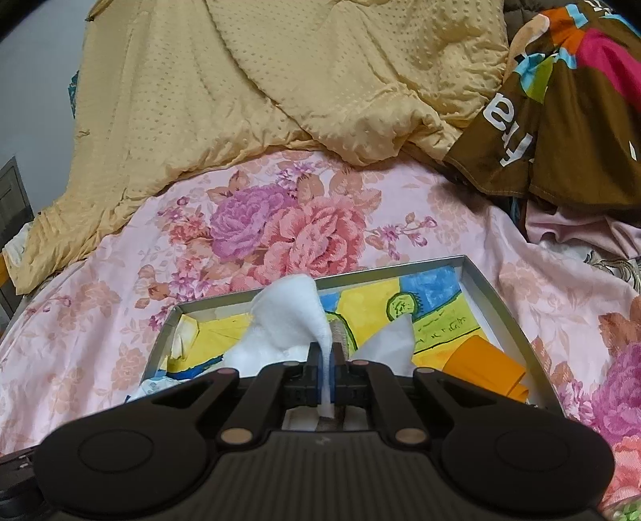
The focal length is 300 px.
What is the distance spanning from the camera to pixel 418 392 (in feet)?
0.27

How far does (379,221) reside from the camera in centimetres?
40.1

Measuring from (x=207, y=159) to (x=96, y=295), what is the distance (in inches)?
11.35

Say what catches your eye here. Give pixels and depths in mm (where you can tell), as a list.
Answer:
- shallow grey cardboard tray (487, 298): 268 mm
- soft white fleecy cloth (289, 316): 145 mm
- brown multicoloured printed cloth (569, 120)
- orange folded card (485, 368): 134 mm

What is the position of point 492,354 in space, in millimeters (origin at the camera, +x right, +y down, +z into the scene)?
(91, 41, 140)

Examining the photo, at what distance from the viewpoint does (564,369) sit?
0.619ft

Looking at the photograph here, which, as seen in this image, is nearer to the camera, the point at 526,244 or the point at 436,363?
the point at 436,363

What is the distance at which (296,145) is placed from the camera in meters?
0.47

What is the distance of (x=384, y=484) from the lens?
0.139 feet

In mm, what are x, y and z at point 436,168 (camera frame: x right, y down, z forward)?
(176, -174, 423)

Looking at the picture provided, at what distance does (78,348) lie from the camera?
0.854 feet

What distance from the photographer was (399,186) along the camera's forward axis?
0.42m

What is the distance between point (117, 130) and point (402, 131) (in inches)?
27.86

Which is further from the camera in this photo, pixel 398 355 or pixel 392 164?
pixel 392 164

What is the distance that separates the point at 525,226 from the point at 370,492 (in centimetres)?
38.7

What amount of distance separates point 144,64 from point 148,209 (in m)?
0.40

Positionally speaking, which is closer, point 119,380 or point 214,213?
point 119,380

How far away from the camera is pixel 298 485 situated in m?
0.04
